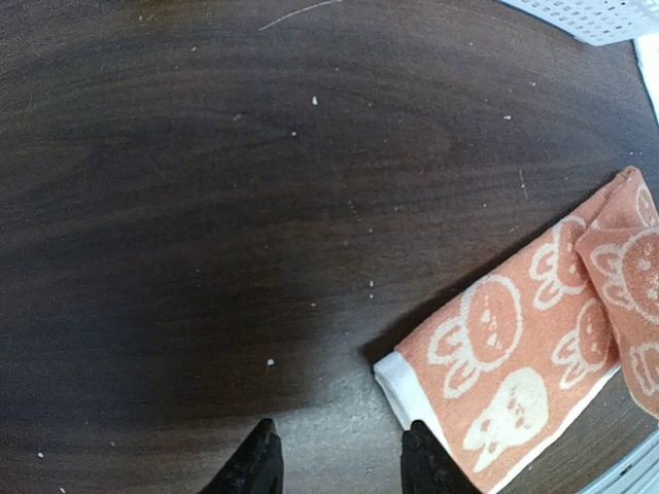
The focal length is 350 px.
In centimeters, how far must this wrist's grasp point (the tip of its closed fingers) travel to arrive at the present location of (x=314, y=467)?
7.5

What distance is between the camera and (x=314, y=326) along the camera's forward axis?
0.153 m

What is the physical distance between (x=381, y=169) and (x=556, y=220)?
12.2 centimetres

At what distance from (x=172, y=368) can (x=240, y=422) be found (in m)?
0.039

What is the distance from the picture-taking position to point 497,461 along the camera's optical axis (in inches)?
6.37

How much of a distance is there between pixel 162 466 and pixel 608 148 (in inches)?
14.49

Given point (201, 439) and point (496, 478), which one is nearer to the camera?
point (201, 439)

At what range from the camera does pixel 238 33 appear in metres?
0.154

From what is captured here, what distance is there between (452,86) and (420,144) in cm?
4.9

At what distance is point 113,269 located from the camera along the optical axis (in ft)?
0.440

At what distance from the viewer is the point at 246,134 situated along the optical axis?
0.152 m

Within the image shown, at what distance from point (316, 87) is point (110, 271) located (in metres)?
0.133

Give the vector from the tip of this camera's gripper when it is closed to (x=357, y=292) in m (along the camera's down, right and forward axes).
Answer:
(-0.036, 0.008, 0.065)

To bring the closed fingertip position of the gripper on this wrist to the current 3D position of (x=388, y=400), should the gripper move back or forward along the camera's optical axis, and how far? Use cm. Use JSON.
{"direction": "forward", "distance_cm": 6.5}

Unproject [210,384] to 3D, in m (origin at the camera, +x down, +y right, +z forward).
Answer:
(0.057, -0.057, 0.141)

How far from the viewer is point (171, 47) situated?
5.73 inches

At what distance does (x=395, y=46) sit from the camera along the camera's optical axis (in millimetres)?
174

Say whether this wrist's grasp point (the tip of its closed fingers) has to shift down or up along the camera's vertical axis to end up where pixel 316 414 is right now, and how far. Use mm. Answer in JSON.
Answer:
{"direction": "down", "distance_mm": 20}

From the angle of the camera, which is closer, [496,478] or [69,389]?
[69,389]

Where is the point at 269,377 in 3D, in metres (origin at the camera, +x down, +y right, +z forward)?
(0.054, -0.031, 0.147)

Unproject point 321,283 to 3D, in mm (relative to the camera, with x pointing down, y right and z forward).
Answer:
(12, -7, 155)

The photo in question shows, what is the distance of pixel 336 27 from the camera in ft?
0.547

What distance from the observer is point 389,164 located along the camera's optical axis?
16.7 cm

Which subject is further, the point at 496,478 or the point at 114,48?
the point at 496,478

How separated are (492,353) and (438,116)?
0.131m
